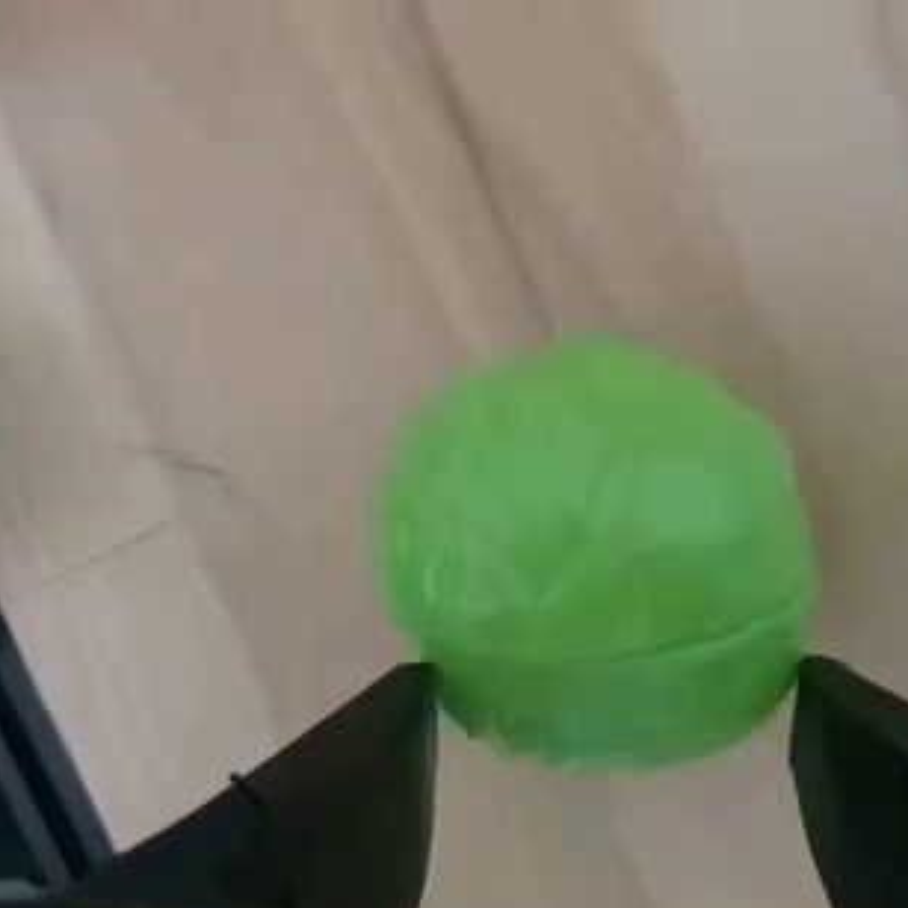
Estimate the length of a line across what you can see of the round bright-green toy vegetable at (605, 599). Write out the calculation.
True size: about 4.8 cm
Edges: (545, 349), (645, 766)
Size in pixels = sqrt((645 - 545)^2 + (766 - 349)^2) = 429 px
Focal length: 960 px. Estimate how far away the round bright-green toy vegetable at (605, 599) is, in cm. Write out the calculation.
Depth = focal length * true size / size in pixels = 960 * 4.8 / 429 = 10.7 cm
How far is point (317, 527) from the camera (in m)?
0.15
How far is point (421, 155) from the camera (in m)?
0.13
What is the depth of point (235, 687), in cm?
15.7
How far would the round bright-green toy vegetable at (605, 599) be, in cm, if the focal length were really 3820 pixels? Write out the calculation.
Depth = focal length * true size / size in pixels = 3820 * 4.8 / 429 = 42.7 cm
